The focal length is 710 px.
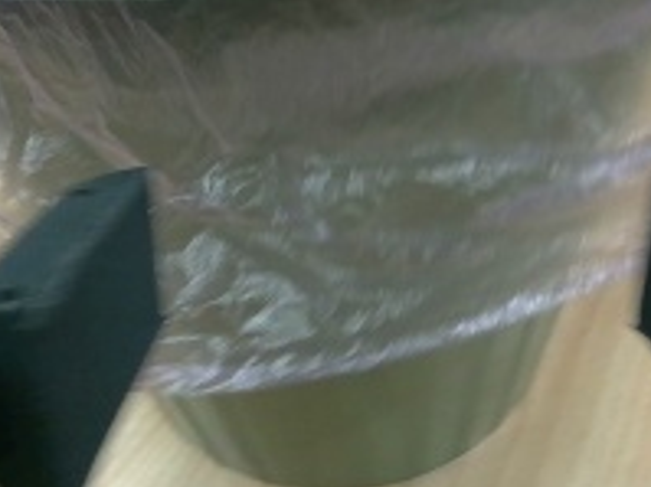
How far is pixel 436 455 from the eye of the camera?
0.231 meters

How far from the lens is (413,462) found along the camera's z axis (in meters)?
0.229

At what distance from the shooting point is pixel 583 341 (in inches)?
10.43

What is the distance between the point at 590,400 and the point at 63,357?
0.705 ft

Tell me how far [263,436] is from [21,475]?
0.142 m

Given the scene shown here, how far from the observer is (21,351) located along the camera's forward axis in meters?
0.070

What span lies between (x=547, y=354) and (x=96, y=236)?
0.215m

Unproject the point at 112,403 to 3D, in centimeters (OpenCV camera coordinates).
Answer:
(-2.6, 1.9, 8.8)

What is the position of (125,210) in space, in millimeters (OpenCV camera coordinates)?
(-25, -4, 90)

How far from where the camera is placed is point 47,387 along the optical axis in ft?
0.237

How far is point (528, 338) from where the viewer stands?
0.215 metres

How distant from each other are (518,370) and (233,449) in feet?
0.307

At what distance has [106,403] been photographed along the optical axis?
0.087 m

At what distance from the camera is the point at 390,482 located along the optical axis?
23.5 centimetres

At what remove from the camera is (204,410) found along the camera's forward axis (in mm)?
216

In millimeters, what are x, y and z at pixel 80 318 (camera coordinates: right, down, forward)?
(-26, 8, 78)
